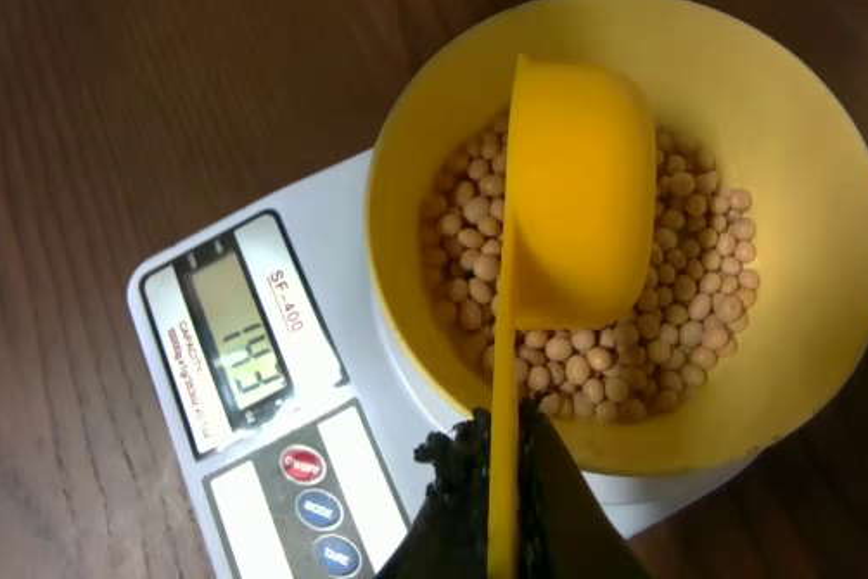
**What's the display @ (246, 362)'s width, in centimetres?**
1.7 cm, roughly.

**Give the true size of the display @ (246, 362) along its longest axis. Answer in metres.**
0.050 m, roughly.

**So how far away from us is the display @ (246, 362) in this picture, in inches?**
Roughly 7.2 in from the viewpoint.

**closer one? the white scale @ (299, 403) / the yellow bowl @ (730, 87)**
It's the yellow bowl.

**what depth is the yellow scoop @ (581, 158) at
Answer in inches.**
The camera is 4.4 in from the yellow scoop @ (581, 158).

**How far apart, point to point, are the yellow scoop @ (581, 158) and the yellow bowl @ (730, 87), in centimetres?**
approx 6.6 cm

